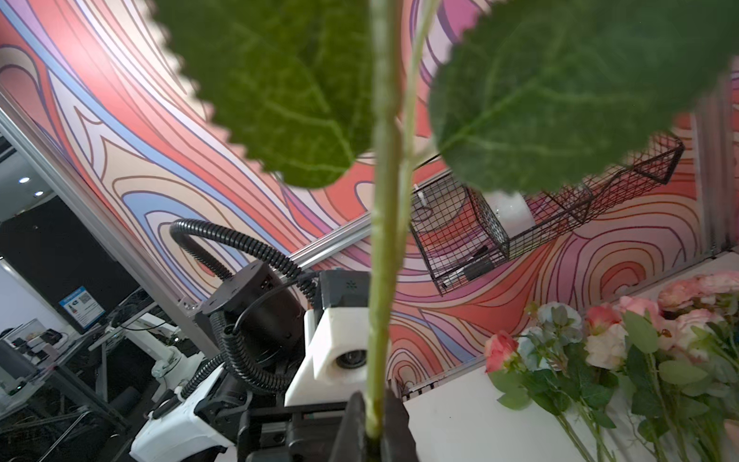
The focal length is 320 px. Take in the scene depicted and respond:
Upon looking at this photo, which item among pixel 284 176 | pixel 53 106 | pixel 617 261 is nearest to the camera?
pixel 284 176

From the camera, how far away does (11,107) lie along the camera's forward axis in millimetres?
500

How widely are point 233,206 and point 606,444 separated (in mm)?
702

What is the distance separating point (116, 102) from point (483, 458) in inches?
32.33

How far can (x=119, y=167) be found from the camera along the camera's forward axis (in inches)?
21.54

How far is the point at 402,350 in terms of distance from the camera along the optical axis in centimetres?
73.7

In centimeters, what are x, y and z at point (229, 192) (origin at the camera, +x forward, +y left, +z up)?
(57.3, 25.6, 6.5)

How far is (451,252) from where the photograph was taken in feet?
2.068

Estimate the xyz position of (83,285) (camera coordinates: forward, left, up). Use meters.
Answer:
(0.630, 0.576, -0.103)

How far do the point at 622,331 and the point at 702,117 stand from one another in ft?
1.247

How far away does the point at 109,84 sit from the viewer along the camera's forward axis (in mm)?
498

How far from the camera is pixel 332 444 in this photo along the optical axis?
179 millimetres

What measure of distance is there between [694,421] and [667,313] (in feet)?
0.536

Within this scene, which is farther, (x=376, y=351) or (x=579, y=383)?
(x=579, y=383)

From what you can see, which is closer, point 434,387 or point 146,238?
point 146,238

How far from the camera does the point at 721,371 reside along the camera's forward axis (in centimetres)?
43.2

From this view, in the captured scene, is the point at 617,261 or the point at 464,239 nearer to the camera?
the point at 464,239

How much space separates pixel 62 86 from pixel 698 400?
1036mm

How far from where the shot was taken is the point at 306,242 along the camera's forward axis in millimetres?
620

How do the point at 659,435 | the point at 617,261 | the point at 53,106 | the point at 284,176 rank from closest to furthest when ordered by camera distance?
the point at 284,176 → the point at 659,435 → the point at 53,106 → the point at 617,261

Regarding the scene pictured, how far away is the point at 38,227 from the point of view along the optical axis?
58.6 cm

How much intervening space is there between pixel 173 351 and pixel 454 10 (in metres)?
1.334

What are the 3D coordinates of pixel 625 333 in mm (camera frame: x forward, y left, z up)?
(510, -409, -154)
